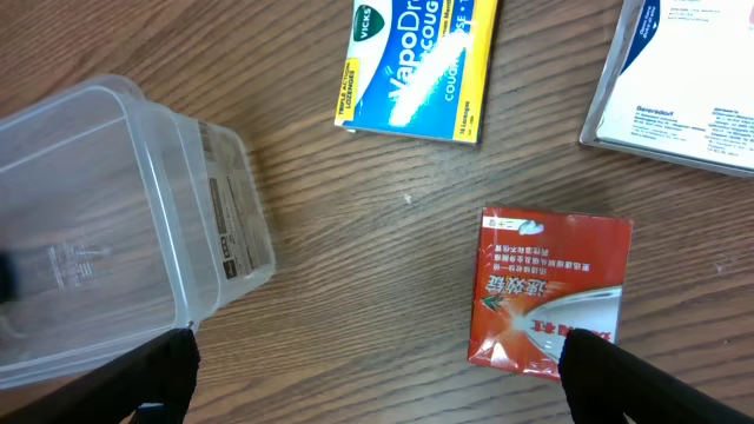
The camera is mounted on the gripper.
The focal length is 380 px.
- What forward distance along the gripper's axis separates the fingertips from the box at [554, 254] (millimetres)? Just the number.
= 95
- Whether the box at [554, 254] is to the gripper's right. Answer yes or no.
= Yes.
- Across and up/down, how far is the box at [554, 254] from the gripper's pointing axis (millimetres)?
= 91 to the right, then 30 down
